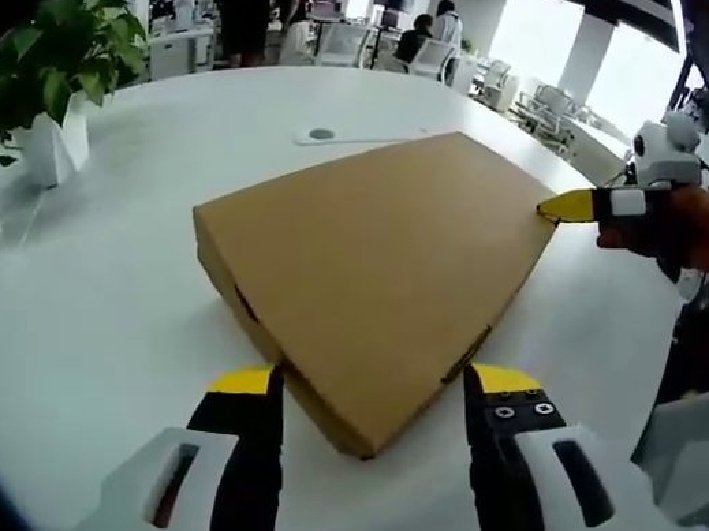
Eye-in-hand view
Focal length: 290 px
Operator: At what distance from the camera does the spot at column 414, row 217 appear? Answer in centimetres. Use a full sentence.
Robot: The spot at column 414, row 217 appears at a camera distance of 16.9cm.
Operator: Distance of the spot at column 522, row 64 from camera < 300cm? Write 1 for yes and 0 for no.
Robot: 0
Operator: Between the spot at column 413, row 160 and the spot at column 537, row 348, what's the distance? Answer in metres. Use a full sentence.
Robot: The vector from the spot at column 413, row 160 to the spot at column 537, row 348 has a length of 0.206m.
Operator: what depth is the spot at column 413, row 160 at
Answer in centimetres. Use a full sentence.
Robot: Seen from the camera, the spot at column 413, row 160 lies at a depth of 21.4cm.
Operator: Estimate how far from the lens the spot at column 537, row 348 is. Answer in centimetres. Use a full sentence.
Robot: In camera coordinates, the spot at column 537, row 348 has a depth of 22.3cm.
